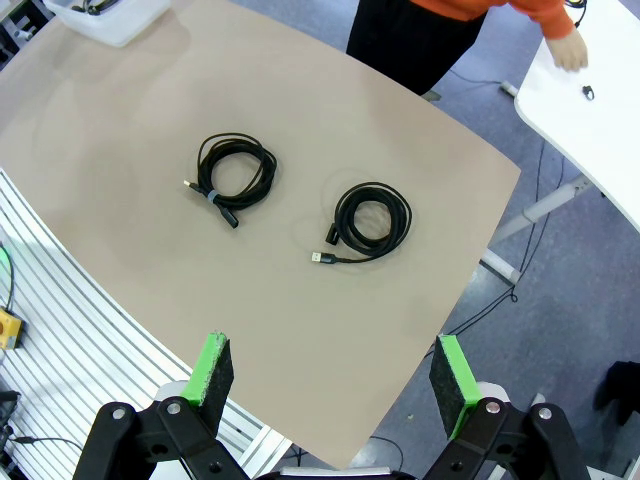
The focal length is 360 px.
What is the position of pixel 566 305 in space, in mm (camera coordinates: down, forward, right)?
(273, 1448, 1179)

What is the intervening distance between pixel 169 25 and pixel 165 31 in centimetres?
2.1

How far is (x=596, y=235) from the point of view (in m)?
1.539

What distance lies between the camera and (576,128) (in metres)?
0.646

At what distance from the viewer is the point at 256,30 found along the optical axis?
640mm

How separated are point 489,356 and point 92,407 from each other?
143.7 cm

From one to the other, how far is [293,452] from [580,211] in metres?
1.795

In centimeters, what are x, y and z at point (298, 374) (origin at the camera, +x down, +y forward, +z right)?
(17.9, 49.4, -3.1)

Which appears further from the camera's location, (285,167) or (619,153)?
(619,153)

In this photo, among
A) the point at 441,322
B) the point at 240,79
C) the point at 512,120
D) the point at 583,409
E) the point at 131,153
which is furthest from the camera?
the point at 512,120

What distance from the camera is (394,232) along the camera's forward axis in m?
0.531

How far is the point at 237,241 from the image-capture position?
0.535m

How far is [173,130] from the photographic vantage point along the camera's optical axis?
1.884 ft

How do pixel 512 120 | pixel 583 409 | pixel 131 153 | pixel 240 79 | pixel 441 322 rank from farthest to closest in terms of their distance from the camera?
pixel 512 120 > pixel 583 409 > pixel 240 79 > pixel 131 153 > pixel 441 322

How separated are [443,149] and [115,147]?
0.581 m

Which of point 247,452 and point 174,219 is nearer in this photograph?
point 174,219

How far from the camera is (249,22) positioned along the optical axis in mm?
646

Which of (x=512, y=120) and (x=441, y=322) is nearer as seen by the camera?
(x=441, y=322)

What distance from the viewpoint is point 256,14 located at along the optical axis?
25.65 inches

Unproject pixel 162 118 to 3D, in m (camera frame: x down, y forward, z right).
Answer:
(-0.232, 0.580, -0.282)

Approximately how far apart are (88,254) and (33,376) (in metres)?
0.379

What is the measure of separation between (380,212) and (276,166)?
0.179m

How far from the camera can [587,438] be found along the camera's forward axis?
1.285 meters
